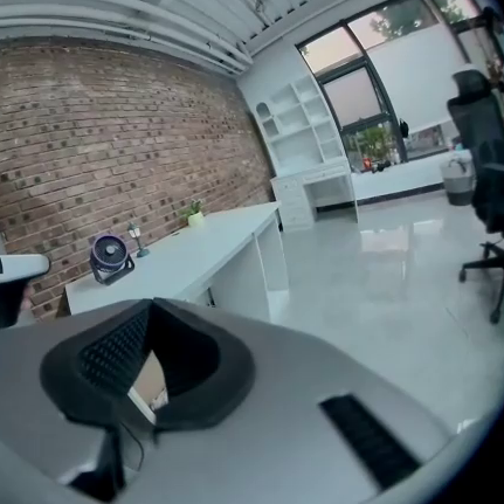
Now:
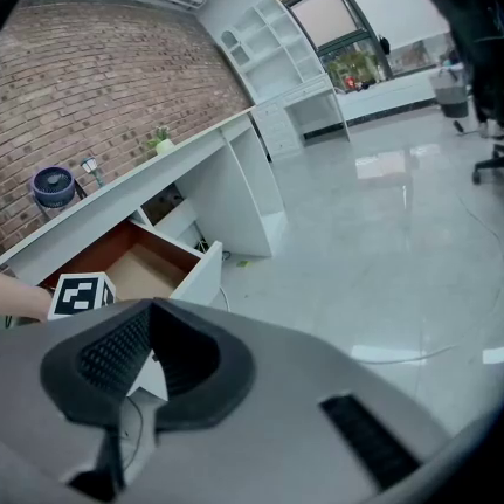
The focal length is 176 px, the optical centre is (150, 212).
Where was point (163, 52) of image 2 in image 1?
[205, 119]
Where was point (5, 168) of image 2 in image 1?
[55, 214]
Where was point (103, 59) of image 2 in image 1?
[155, 122]
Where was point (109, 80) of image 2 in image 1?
[157, 144]
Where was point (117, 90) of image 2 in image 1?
[163, 156]
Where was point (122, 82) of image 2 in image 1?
[168, 148]
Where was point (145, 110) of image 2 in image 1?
[183, 178]
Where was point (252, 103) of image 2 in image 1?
[273, 174]
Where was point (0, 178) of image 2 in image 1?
[49, 222]
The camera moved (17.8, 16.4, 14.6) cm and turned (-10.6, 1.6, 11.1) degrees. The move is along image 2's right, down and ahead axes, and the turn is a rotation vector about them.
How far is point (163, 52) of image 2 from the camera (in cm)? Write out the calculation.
Same point in image 1: (205, 119)
Lens distortion: too large to triangulate
Depth by eye ≈ 132.4 cm
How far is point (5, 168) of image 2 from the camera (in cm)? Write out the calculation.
Same point in image 1: (55, 214)
Lens distortion: too large to triangulate
Depth by eye ≈ 70.7 cm
